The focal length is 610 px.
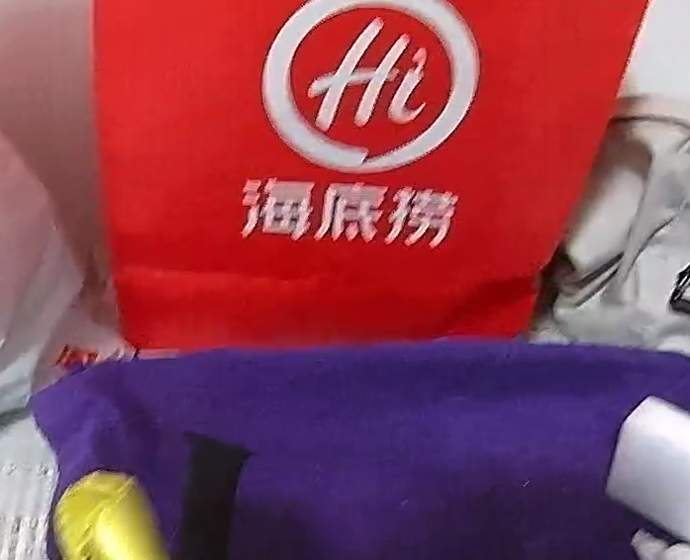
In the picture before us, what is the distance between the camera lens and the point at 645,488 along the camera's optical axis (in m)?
0.254

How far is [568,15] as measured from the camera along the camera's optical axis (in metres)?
0.233

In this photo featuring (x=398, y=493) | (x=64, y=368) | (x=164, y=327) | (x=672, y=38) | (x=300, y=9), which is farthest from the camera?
(x=672, y=38)

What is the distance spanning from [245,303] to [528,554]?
18.2 centimetres

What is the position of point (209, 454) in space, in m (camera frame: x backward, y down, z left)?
(-0.257, 0.075, 0.061)

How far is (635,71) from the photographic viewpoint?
388 millimetres

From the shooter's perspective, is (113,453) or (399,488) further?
(399,488)

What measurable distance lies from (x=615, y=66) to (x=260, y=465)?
24.3 cm

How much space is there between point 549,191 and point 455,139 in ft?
0.188

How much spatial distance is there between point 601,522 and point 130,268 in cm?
26.4

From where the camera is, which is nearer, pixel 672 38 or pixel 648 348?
pixel 648 348

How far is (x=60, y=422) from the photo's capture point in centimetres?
23.3

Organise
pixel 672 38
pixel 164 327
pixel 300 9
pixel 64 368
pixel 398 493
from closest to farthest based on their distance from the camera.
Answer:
pixel 300 9
pixel 398 493
pixel 64 368
pixel 164 327
pixel 672 38

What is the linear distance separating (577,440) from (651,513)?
0.198 feet

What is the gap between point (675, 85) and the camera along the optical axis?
0.395 metres

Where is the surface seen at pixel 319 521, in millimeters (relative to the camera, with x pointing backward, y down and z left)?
(-243, 102, 12)

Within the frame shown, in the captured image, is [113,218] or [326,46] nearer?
[326,46]

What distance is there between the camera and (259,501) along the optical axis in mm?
248

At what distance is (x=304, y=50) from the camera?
0.235 meters

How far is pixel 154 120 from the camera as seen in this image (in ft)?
0.805

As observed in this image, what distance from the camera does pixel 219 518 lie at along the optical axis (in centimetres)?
23.6

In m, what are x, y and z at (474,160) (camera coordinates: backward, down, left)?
(-0.271, -0.056, -0.057)

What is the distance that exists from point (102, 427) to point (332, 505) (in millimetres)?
105
